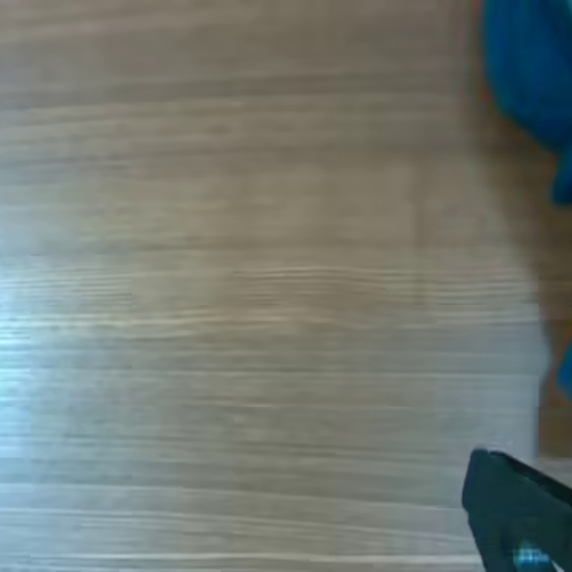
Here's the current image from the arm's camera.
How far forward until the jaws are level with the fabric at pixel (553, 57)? approximately 246 millimetres
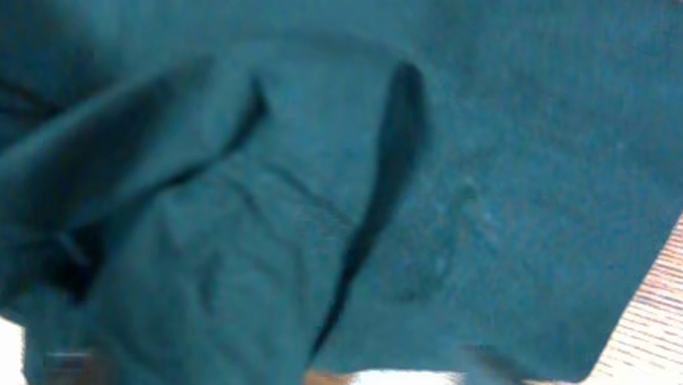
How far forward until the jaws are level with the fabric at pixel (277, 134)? approximately 132 millimetres
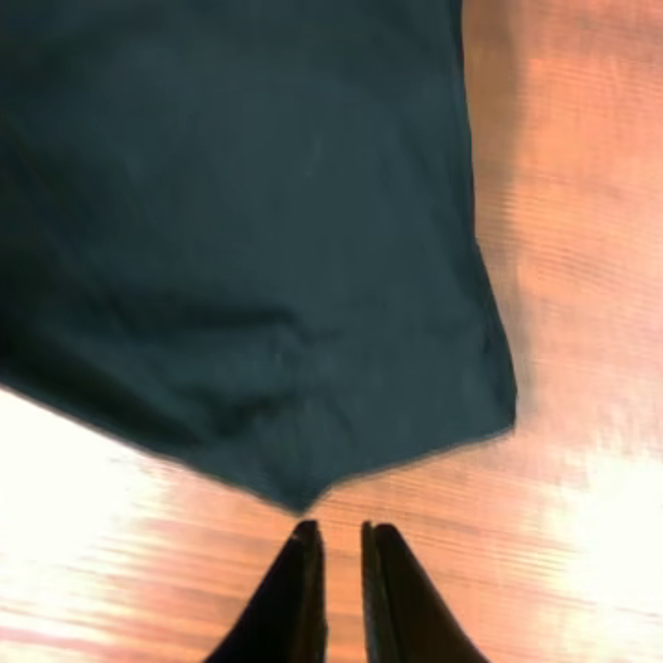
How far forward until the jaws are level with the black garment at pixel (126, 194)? approximately 179 millimetres
